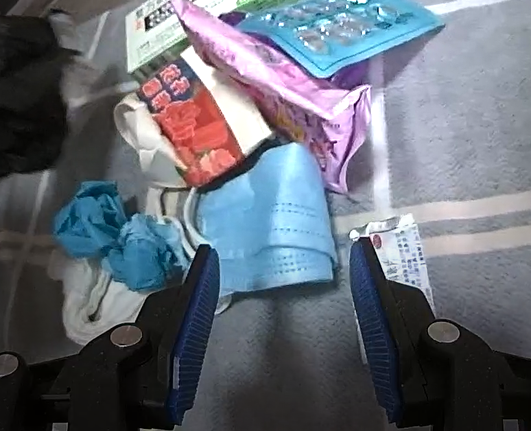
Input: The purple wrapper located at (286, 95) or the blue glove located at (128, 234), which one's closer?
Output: The purple wrapper
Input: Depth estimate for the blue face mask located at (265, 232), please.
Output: 6.3 in
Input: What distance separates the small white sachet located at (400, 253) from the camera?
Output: 6.4 in
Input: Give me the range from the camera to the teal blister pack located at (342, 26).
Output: 7.1 in
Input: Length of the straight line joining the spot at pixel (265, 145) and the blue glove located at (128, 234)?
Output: 3.2 in
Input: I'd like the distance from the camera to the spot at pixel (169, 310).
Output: 3.6 in
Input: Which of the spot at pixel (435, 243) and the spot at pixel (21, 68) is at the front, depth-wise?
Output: The spot at pixel (435, 243)
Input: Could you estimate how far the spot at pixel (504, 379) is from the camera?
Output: 2.7 in
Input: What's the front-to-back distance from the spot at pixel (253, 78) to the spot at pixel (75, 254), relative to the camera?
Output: 2.2 in
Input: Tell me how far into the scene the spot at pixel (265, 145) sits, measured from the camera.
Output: 8.3 in
